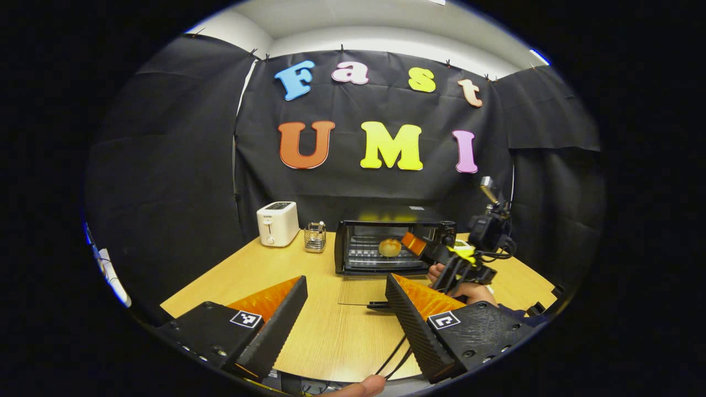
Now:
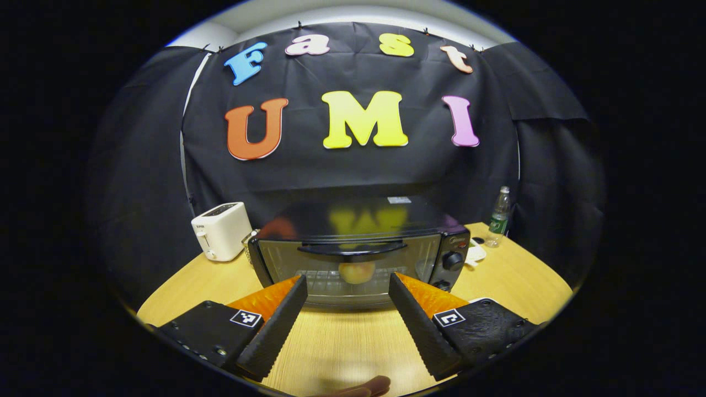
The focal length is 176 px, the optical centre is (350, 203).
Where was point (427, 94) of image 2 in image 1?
[441, 127]
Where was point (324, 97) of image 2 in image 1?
[363, 125]
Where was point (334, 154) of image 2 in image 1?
[367, 172]
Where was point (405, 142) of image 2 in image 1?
[420, 167]
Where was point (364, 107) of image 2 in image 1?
[392, 137]
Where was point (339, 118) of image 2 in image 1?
[373, 144]
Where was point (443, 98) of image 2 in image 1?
[453, 132]
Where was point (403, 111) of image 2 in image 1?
[421, 142]
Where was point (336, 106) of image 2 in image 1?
[371, 134]
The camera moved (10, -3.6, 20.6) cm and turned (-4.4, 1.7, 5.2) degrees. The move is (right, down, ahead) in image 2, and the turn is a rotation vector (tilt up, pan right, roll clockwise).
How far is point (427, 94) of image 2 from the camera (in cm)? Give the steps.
In image 1: (441, 127)
Lens distortion: too large to triangulate
Depth ≈ 54.7 cm
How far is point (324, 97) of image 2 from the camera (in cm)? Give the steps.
In image 1: (363, 125)
Lens distortion: too large to triangulate
Depth ≈ 54.3 cm
